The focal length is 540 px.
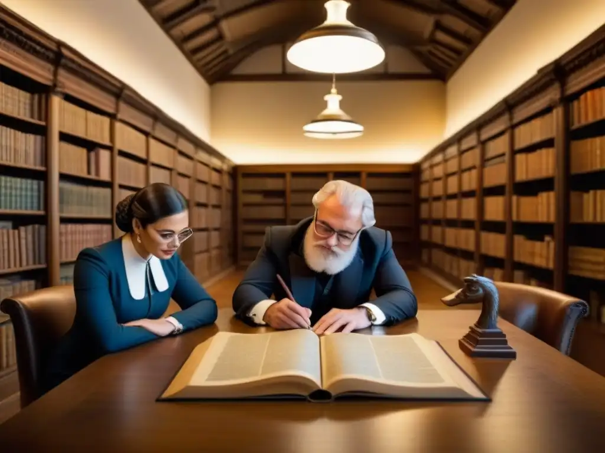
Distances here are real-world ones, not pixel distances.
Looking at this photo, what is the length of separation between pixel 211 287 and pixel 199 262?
15.8 inches

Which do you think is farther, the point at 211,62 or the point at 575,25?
the point at 211,62

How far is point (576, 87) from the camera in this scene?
3.95 metres

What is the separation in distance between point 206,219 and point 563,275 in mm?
5307

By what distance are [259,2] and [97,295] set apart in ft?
23.5

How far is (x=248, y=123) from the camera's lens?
10.4 m

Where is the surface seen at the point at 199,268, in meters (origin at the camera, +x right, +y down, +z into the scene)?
(-1.44, 0.58, 7.60)

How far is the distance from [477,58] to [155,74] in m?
4.52

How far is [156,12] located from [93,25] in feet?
6.00

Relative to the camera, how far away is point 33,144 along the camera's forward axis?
347cm

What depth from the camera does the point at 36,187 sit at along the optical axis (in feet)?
11.6

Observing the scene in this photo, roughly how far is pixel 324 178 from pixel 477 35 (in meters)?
3.80

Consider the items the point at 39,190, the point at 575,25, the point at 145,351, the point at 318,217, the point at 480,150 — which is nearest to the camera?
the point at 145,351

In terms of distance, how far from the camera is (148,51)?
6.39m

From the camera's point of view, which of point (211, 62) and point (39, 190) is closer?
point (39, 190)

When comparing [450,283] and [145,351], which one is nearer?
[145,351]

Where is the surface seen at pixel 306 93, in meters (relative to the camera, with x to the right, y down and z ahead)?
(0.08, -2.52, 10.28)

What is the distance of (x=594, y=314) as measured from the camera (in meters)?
3.88

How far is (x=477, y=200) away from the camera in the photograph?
644cm

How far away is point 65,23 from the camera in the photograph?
14.4 ft

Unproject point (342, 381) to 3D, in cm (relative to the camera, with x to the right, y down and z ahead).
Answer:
(8, 31, 109)

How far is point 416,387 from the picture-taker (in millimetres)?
1094

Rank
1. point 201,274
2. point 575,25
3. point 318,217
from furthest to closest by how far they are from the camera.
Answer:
point 201,274, point 575,25, point 318,217
